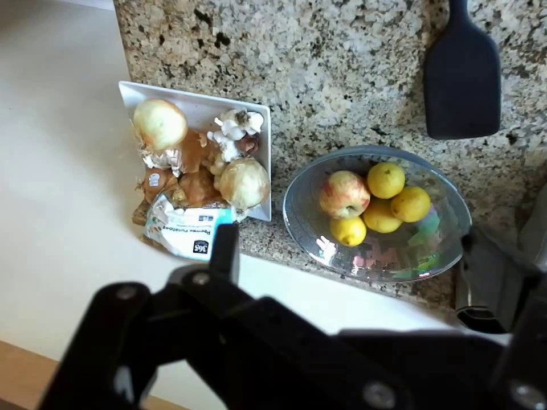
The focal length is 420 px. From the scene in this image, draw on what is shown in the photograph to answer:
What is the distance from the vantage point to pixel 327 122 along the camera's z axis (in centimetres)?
68.3

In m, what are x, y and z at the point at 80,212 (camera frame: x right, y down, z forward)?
(-0.408, 0.016, 0.888)

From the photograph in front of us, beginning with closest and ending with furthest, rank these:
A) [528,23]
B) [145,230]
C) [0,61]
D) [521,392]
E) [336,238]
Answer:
[521,392] < [528,23] < [336,238] < [145,230] < [0,61]

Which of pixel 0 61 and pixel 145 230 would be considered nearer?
pixel 145 230

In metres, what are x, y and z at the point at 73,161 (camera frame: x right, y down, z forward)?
(-0.471, -0.103, 0.987)

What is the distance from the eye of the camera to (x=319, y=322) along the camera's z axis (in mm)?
745

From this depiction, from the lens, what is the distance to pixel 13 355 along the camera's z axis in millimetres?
368

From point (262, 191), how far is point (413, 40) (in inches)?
13.40

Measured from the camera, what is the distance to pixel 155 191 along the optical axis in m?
0.807

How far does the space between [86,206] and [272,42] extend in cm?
54.4

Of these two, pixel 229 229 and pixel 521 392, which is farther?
pixel 229 229

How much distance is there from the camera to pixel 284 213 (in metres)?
0.700

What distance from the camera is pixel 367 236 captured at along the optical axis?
0.743 m

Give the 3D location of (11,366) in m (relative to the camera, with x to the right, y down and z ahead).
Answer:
(-0.226, 0.139, 0.361)

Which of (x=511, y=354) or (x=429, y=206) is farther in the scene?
(x=429, y=206)

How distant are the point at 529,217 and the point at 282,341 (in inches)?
28.91

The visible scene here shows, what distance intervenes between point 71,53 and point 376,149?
1087 millimetres

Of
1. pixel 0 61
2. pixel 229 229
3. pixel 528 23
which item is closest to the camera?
pixel 229 229

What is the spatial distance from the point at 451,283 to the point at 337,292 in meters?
0.214

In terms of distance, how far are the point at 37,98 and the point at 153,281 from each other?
2.270 feet

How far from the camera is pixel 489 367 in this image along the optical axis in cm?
8.6

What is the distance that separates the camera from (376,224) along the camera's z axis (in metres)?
0.720

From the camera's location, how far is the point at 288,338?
0.085 m
